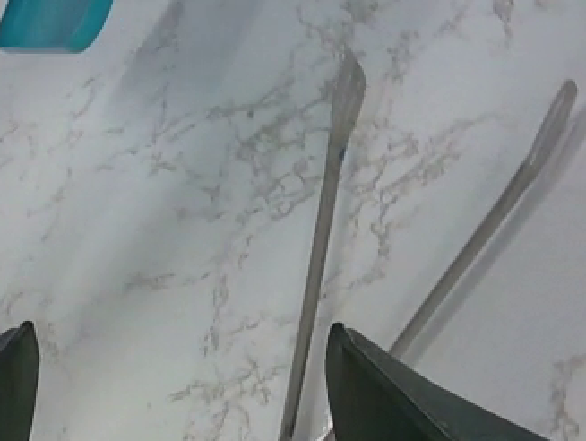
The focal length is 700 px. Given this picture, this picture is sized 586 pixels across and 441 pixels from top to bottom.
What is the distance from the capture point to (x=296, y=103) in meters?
0.515

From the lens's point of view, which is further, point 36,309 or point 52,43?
point 36,309

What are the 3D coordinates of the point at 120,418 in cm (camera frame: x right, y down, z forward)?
(-11.6, 13.4, 45.7)

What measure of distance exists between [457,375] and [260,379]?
4.61 inches

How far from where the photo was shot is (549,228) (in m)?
0.421

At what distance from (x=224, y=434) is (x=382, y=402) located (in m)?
0.340

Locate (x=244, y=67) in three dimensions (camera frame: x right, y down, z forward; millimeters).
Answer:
(-39, -118, 545)

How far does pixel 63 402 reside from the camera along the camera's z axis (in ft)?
1.566

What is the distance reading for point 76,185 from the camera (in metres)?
0.554

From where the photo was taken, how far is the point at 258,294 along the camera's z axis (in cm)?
46.3

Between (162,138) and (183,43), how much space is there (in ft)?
0.292

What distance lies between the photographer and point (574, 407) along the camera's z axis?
1.245 feet

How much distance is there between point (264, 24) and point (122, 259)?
214 millimetres

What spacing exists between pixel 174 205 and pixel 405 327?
0.193 metres

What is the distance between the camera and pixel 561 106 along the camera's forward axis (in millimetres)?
447

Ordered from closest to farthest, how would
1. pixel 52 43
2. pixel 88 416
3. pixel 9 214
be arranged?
pixel 52 43 → pixel 88 416 → pixel 9 214

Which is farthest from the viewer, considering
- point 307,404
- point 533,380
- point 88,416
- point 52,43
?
point 88,416

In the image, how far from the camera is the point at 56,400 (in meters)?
0.479

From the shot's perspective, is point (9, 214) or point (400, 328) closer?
point (400, 328)

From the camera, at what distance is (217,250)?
487 mm

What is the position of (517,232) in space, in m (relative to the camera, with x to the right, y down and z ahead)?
(0.127, 0.007, 0.427)

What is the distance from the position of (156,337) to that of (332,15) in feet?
0.886

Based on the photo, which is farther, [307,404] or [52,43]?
[307,404]
